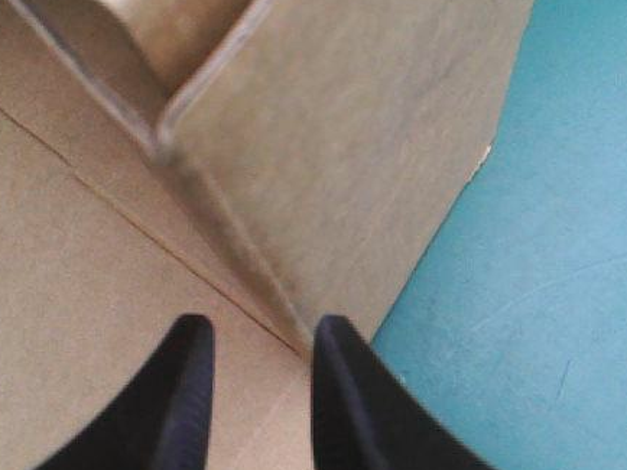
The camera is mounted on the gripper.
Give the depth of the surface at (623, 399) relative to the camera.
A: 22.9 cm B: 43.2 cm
A: 22.9 cm
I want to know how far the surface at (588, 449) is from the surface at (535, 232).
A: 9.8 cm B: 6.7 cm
B: 6.7 cm
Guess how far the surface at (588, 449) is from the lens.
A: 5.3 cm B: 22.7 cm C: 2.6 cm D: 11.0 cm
B: 22.7 cm
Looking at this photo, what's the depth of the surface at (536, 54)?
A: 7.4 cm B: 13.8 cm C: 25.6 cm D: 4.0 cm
C: 25.6 cm
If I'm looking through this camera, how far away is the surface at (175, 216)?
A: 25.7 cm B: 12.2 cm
A: 25.7 cm
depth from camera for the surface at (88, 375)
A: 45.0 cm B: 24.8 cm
B: 24.8 cm
